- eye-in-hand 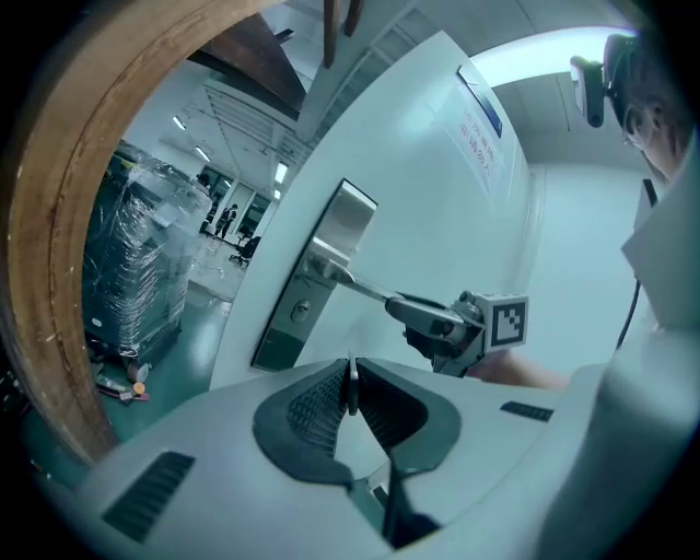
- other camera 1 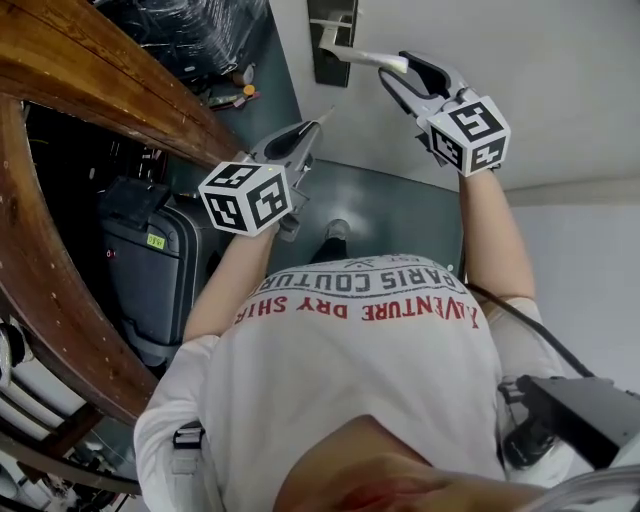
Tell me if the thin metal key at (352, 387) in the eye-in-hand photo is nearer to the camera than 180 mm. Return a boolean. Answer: true
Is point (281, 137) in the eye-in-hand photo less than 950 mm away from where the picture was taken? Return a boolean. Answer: false
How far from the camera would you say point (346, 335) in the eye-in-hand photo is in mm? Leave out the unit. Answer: 302
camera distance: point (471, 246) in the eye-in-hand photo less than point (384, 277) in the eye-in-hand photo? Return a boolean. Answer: false
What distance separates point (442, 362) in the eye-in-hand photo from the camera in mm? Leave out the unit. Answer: 203
